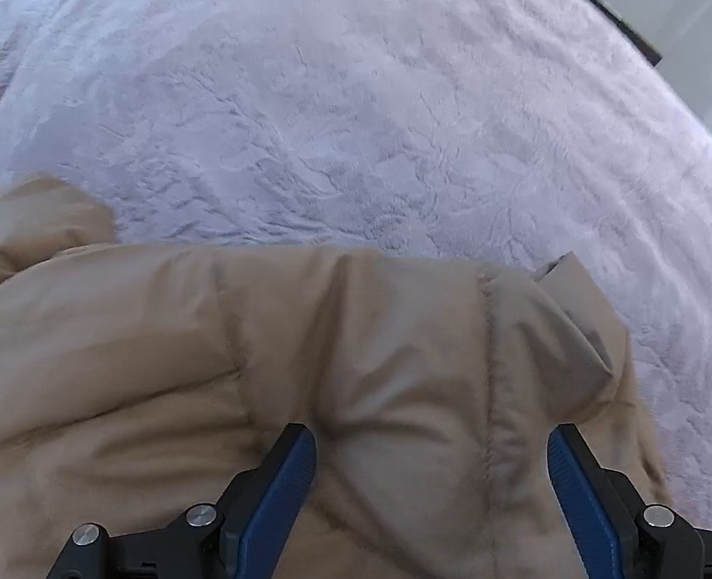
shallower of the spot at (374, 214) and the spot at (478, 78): The spot at (374, 214).
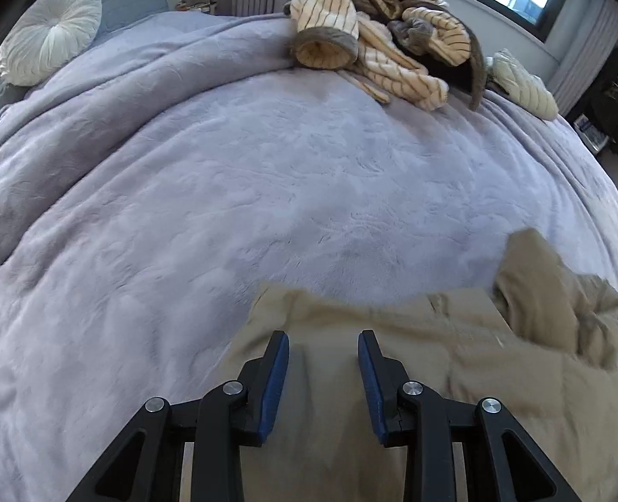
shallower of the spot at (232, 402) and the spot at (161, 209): The spot at (232, 402).
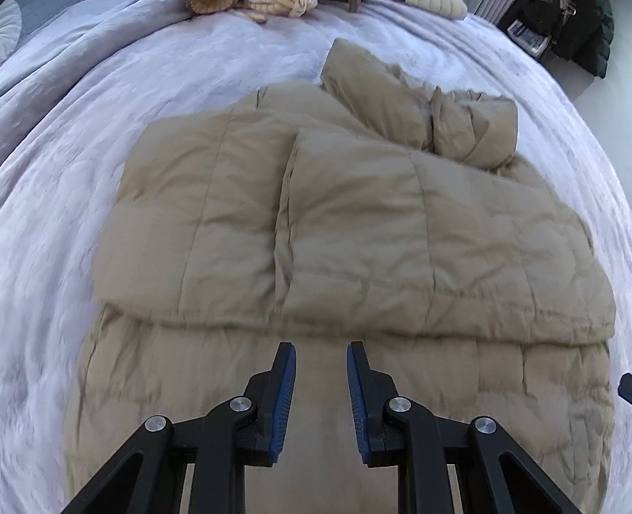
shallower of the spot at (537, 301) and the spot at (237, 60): The spot at (537, 301).
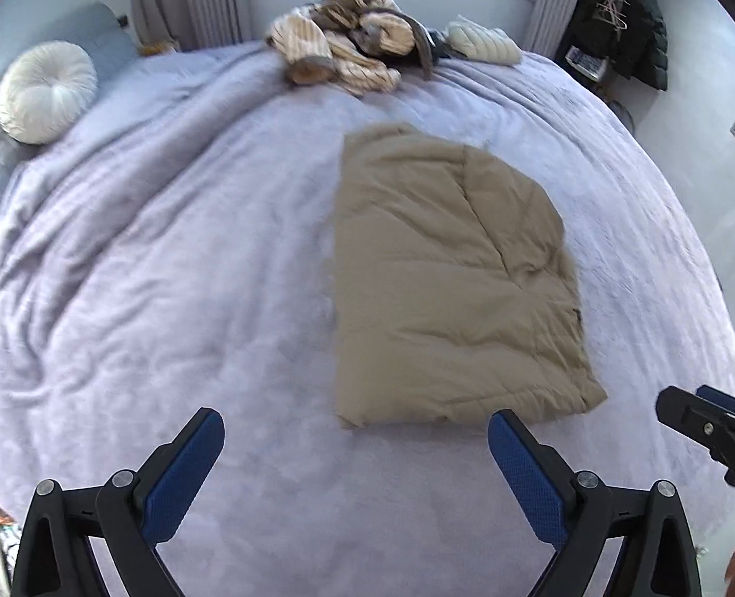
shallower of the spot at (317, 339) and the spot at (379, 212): The spot at (379, 212).
